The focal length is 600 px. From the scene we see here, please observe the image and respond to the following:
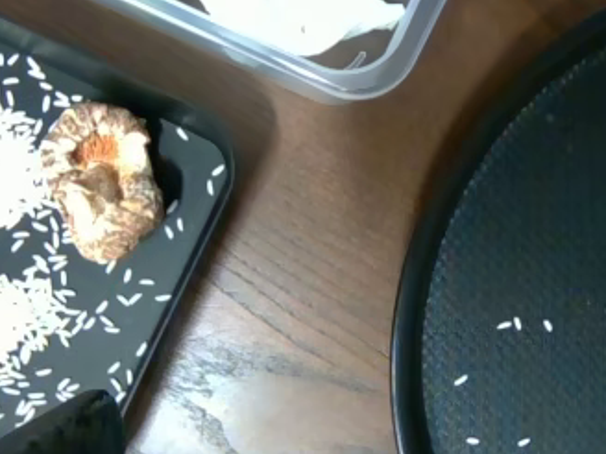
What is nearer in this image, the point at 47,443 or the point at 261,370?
the point at 47,443

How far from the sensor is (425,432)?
0.889 feet

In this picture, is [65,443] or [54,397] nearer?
[65,443]

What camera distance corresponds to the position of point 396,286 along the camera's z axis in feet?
0.899

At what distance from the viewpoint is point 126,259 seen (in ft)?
0.902

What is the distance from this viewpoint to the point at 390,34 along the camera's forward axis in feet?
0.874

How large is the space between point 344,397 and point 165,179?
0.126 meters

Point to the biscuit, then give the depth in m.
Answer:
[104,191], 0.259 m

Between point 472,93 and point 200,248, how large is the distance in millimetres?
141

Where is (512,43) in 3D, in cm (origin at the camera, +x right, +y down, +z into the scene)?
(9.8, -8.7, 26.8)

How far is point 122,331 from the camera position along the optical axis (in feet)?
0.906

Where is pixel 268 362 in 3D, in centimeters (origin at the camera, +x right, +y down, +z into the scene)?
(-1.4, 6.1, 27.7)

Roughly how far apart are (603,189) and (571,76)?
2.17 inches

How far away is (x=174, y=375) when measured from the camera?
28.0 centimetres

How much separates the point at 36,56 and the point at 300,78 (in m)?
0.112

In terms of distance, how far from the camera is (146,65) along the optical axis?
0.905 ft

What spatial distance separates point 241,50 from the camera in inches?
10.62
